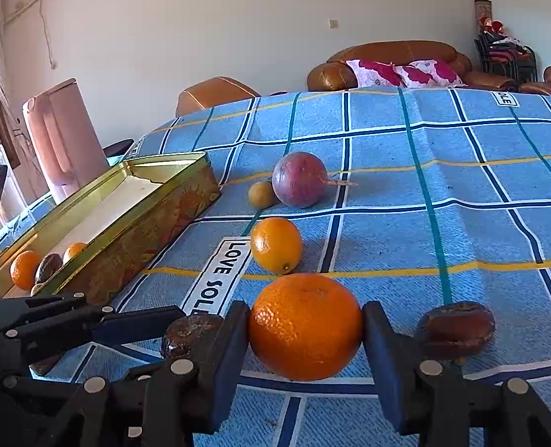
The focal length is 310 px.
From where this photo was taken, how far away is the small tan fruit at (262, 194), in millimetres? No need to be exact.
approx. 285 mm
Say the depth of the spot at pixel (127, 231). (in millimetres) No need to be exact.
approx. 241 mm
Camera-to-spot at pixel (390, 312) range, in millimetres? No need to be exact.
approx. 156 mm
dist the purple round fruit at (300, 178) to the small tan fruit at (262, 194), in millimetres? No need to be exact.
approx. 47 mm
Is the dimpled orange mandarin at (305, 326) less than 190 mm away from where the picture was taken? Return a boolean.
true
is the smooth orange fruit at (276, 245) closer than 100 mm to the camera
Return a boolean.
false
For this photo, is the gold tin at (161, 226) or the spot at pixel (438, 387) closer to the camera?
the spot at pixel (438, 387)
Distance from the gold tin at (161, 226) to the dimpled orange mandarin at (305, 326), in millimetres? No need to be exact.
approx. 214 mm
